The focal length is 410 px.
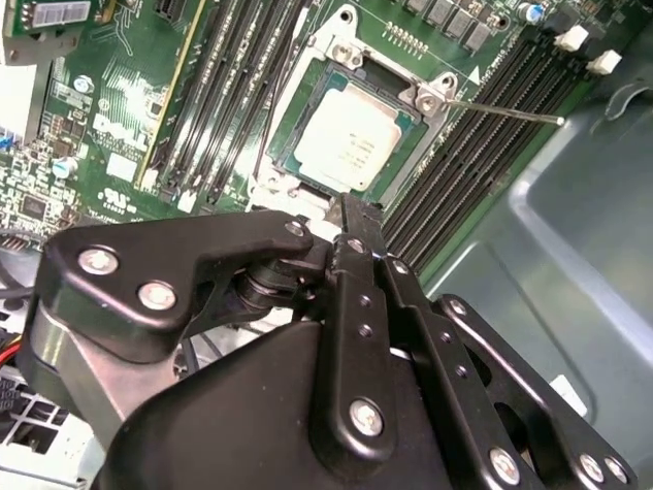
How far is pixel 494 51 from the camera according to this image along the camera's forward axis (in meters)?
0.185

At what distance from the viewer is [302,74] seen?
18.7 cm

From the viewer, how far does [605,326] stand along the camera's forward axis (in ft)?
0.475

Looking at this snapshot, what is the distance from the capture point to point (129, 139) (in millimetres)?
202

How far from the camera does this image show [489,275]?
210mm

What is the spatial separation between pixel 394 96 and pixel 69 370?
0.172 metres

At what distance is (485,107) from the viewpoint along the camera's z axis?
0.529 ft

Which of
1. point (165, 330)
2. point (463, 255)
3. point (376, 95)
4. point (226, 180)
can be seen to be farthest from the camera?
point (463, 255)

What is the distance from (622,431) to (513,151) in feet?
0.440

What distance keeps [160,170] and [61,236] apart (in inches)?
5.49

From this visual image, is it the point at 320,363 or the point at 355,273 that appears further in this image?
the point at 355,273

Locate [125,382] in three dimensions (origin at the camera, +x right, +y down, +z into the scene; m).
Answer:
(-0.032, 0.022, 0.064)

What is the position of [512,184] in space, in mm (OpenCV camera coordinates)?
(101, -33, 221)

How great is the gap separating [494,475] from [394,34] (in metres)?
0.174

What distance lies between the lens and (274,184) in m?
0.210

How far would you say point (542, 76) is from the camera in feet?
0.618

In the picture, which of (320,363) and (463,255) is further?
(463,255)

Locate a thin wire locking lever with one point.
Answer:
(502, 109)
